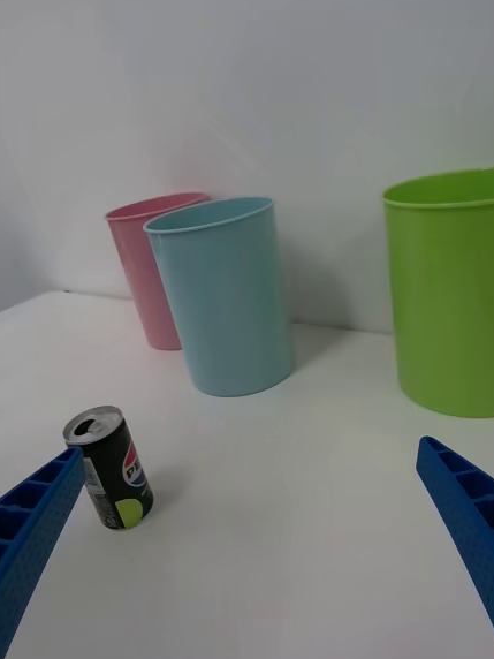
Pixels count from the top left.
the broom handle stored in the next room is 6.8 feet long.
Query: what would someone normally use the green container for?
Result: holding trash
Query: Between the can at (108, 467) and the surface at (124, 324), which is nearer the lens?
Result: The can at (108, 467) is the nearer one.
Query: Is distance camera to the surface at (85, 63) smaller than 1 meter? Yes or no?
Result: Yes.
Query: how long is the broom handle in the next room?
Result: 6.8 feet
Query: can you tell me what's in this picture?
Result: a dark pepsi can sits on a white surface in front of pink, light blue and green bins, with blue gripper fingers at the edges.
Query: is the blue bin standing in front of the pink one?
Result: yes, it is
